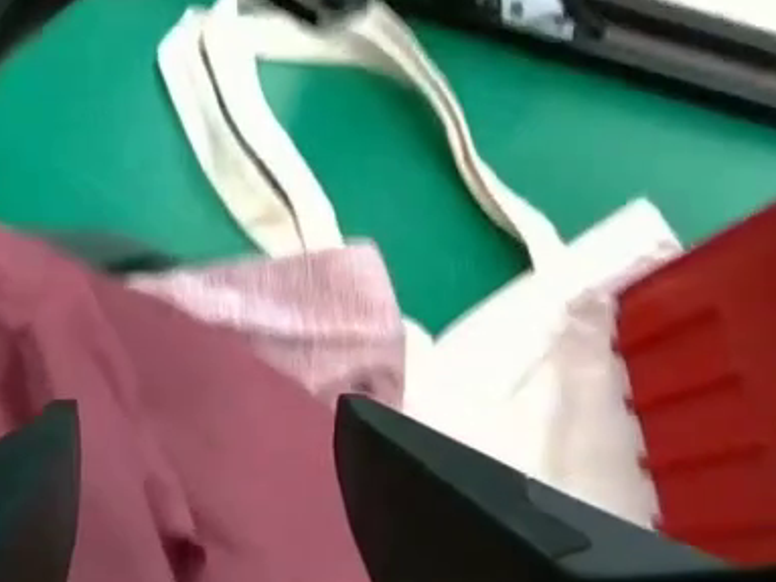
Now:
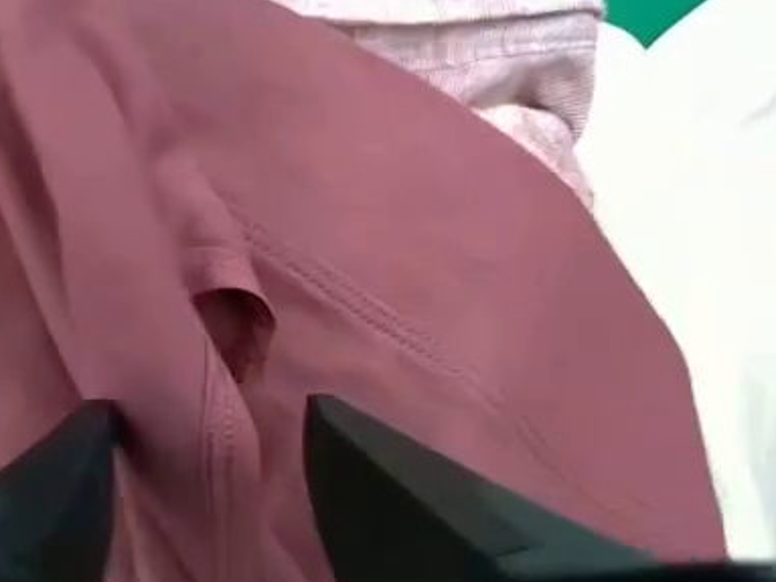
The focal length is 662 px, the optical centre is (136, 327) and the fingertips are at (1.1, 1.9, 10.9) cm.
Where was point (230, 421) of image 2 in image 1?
out of view
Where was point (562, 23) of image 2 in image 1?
[383, 344]
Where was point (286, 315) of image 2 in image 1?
[213, 553]
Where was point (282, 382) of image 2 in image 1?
out of view
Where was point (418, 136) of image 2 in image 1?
[294, 421]
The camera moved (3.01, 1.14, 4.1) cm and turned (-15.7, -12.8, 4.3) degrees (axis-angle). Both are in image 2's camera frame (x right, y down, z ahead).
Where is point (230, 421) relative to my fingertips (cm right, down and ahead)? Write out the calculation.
Same point in image 1: out of view, so can't triangulate
Estimated depth ≈ 10.2 cm
Right of the camera = (x - centre x) · depth / focal length = (230 - 136) · 10.2 / 662 = 1.4 cm
Down from the camera = (y - centre y) · depth / focal length = (421 - 327) · 10.2 / 662 = 1.4 cm
From the fingertips = (right, down, depth) - fingertips = (1.4, 1.4, 10.2) - (1.1, 1.9, 10.9) = (0.3, -0.5, -0.7) cm
Is that point where the fingertips would close? yes
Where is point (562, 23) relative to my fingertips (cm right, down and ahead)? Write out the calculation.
Same point in image 1: (383, 344)
Lens distortion: small
With the camera's turn undone = (383, 344) rotated by (15.7, 12.8, -4.3) degrees = (578, 121)
Disparity in y = 121 - 23 = 98 px
Pixels from centre = 121 - 327 = -206 px
Depth = (focal length · move down - pixels from centre · move ahead) / disparity = (662 · 1.14 - (-206) · 4.1) / 98 = (754.68 - (-844.6)) / 98 = 1599.28 / 98 = 16.3 cm
Right of the camera ≈ 10.7 cm
Down from the camera ≈ -7.6 cm
From the fingertips = (right, down, depth) - fingertips = (10.7, -7.6, 16.3) - (1.1, 1.9, 10.9) = (9.6, -9.5, 5.4) cm
Is that point where the fingertips would close? no
